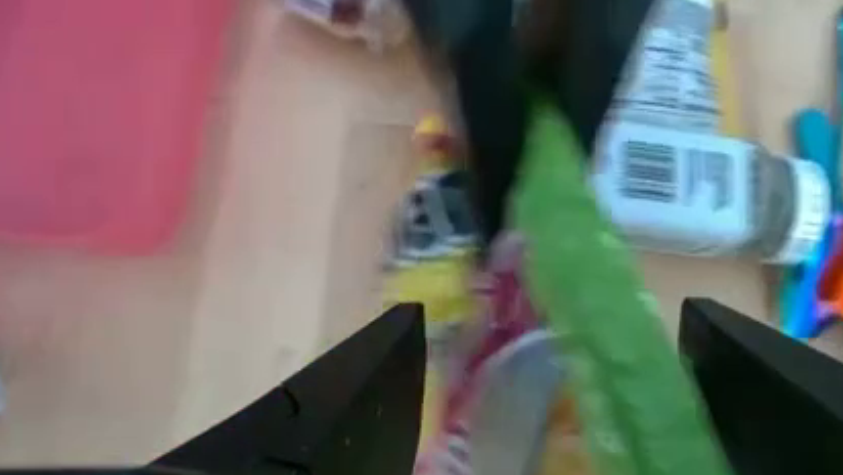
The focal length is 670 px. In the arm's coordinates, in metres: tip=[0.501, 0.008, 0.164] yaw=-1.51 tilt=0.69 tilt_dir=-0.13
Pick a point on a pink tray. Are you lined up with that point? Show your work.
Pink tray: pixel (23, 62)
Spot straight below the gripper: (547, 320)
Error right in the image ≈ -0.178 m
Error up in the image ≈ 0.125 m
Image right, in the arm's axes = (cos(yaw), sin(yaw)) = (cos(-1.51), sin(-1.51)) = (0.061, -0.998)
Image up, in the arm's axes = (-sin(yaw), cos(yaw)) = (0.998, 0.061)
Move = error right × image right + error up × image up = -0.178 × (0.061, -0.998) + 0.125 × (0.998, 0.061) = (0.114, 0.185) m
Goal = tip + move = (0.501, 0.008) + (0.114, 0.185) = (0.615, 0.193) m
Length of the move = √(0.114² + 0.185²) = 0.217 m
Lined up (within 0.02 m)? 0.217 ≥ 0.02, so no
